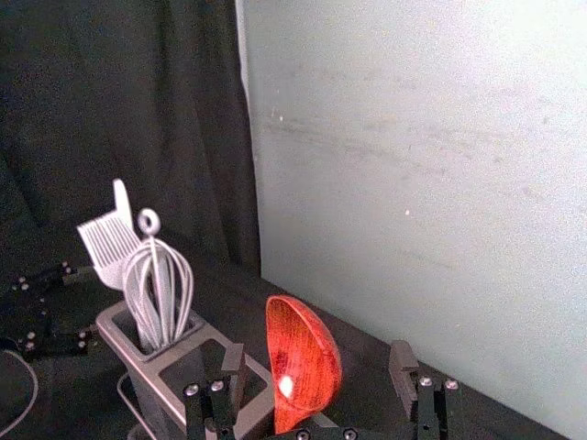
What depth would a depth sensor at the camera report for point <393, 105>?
25.4 inches.
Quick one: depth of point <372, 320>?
34.5 inches.
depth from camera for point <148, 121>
30.5 inches.
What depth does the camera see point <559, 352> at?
24.7 inches.
